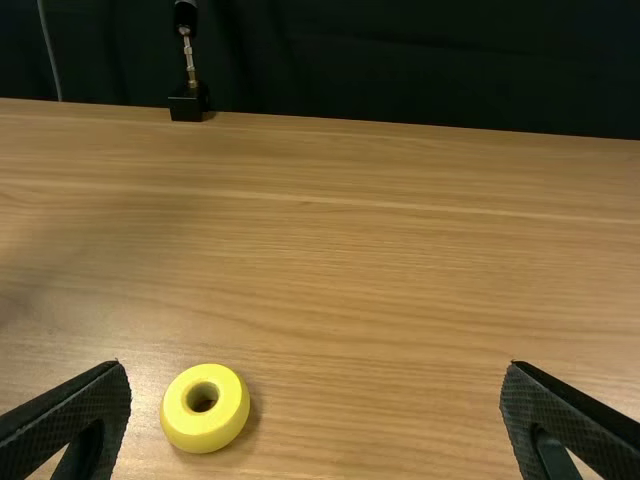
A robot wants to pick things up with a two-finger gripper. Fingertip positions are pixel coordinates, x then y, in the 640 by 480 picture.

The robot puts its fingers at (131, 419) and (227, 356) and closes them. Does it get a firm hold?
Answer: No

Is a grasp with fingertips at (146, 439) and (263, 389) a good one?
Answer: Yes

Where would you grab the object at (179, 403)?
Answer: [[144, 440], [266, 392]]

